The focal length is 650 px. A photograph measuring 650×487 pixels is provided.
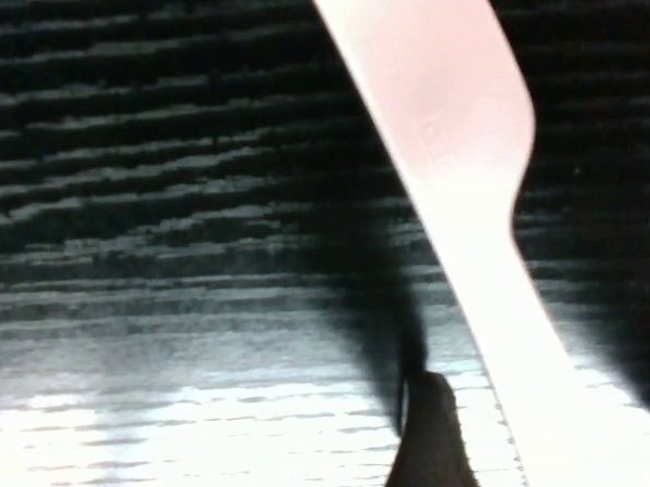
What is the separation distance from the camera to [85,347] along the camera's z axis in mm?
115

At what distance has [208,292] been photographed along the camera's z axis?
0.111m

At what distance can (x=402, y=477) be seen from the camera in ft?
0.254

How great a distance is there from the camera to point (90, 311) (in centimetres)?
11.2

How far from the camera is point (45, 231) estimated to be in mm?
107

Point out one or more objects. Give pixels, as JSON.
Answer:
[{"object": "knife", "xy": [472, 204]}]

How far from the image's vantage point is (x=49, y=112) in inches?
3.94

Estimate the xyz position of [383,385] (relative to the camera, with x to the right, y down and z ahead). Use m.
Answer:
(0.011, 0.026, 0.119)

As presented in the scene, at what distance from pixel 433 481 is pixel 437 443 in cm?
1.0

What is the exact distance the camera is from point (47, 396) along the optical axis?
118mm

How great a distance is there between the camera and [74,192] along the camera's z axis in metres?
0.104

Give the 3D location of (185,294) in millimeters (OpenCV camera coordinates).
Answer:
(-24, 9, 111)
